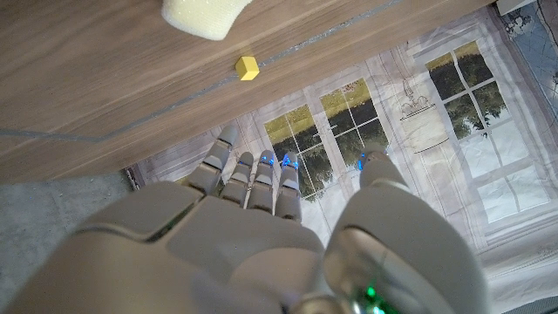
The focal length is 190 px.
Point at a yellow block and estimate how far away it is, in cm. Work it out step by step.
Pixel: (247, 64)
Opposite edges: (235, 68), (258, 68)
Apparent span = 258 - 235 = 23 px
True span ≈ 3.8 cm
Depth = focal length · true span / apparent span = 190 · 3.8 / 23 = 31.4 cm
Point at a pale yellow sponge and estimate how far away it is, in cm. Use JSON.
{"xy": [204, 17], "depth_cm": 16.8}
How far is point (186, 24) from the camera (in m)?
0.168
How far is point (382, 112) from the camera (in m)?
0.614
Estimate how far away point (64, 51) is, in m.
0.182
